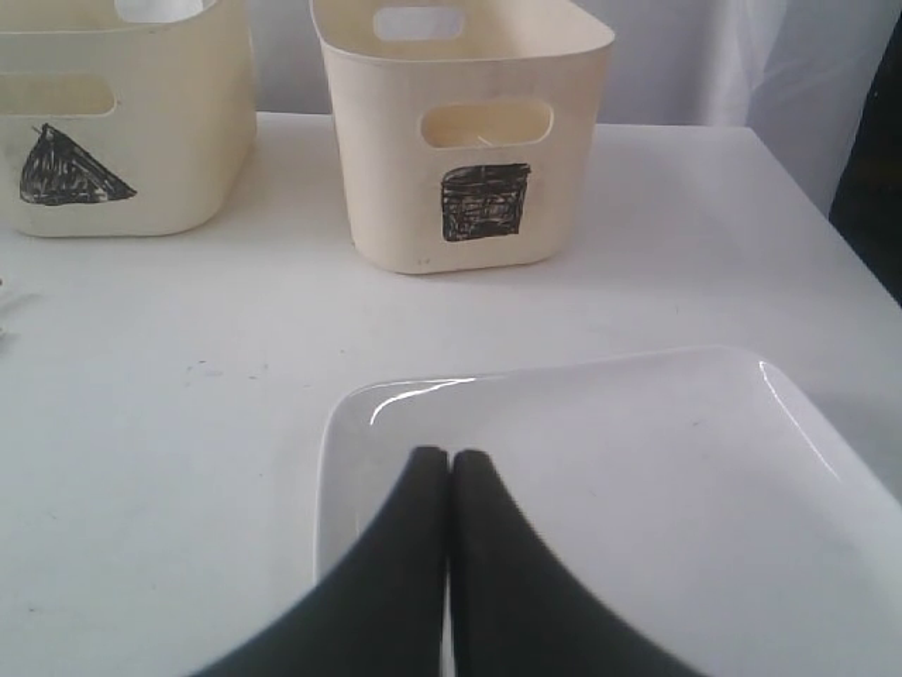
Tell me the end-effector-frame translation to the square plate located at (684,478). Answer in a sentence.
In the end effector's frame, the offset from the fingertips to the square plate located at (684,478) is 11.5 cm right, 11.9 cm down and 18.2 cm forward.
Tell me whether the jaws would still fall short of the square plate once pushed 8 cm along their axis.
yes
